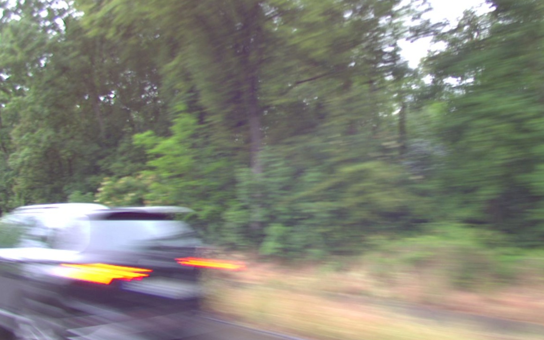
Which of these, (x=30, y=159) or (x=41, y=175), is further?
(x=41, y=175)

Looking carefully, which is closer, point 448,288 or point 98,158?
point 448,288

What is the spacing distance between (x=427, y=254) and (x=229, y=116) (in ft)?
33.0

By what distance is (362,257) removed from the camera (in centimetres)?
1288

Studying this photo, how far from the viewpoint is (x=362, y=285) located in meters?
10.3

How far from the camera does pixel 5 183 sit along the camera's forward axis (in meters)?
36.6

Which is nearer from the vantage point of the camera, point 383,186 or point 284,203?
point 383,186

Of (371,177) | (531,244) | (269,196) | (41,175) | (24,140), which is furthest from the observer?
(41,175)

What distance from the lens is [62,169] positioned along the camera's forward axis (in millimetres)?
39421

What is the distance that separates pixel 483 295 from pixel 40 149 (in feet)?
88.7

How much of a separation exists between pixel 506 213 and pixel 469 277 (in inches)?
299

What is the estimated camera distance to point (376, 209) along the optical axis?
13617 mm

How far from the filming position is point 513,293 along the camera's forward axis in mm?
9190

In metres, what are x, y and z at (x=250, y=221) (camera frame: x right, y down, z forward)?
(-0.73, 1.72, 15.80)

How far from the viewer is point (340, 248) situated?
13.8 metres

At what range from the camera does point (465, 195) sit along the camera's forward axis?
14169mm

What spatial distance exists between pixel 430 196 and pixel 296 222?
179 inches

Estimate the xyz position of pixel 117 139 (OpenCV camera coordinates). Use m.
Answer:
(-9.55, -1.81, 30.00)

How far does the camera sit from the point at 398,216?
1558 cm

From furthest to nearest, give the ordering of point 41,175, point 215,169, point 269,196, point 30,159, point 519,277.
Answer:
point 41,175
point 30,159
point 215,169
point 269,196
point 519,277

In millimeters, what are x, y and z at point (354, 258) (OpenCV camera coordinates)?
(2393, 2471, 13172)

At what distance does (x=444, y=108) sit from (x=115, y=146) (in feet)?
73.0

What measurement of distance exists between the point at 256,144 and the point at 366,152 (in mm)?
5046
